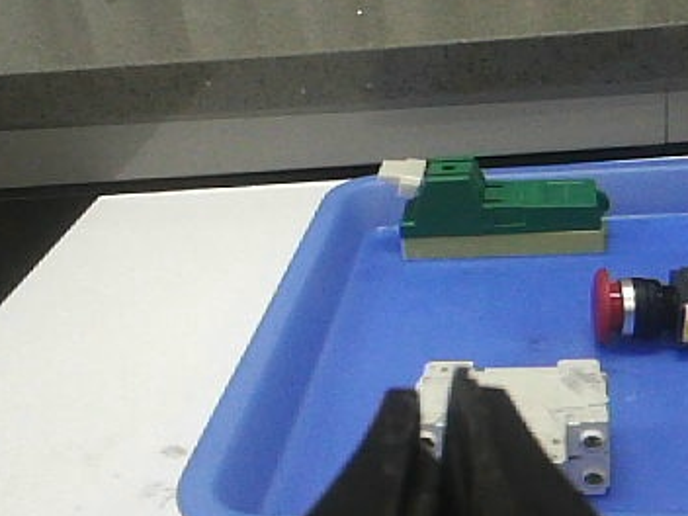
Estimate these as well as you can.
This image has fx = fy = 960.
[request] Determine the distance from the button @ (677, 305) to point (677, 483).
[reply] ~99 mm.
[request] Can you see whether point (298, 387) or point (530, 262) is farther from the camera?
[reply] Point (530, 262).
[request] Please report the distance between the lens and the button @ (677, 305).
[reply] ~435 mm.
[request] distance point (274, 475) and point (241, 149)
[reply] ~361 mm.
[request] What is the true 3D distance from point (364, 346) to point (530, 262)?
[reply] ~119 mm.
